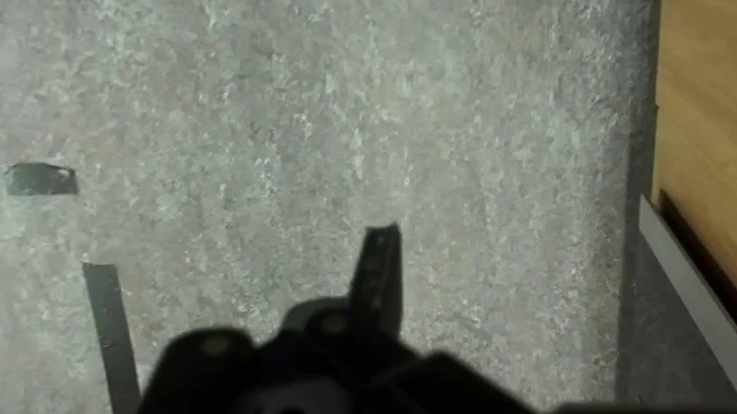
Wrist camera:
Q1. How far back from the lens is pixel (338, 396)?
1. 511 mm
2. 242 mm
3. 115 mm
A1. 3

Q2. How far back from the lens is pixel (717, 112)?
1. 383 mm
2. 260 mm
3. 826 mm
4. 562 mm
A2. 4

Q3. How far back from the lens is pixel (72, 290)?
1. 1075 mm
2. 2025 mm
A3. 1

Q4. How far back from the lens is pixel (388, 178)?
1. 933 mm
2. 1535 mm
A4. 1

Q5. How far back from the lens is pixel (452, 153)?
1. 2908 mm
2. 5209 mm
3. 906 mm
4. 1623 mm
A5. 3

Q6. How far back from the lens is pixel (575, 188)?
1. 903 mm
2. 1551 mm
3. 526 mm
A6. 1

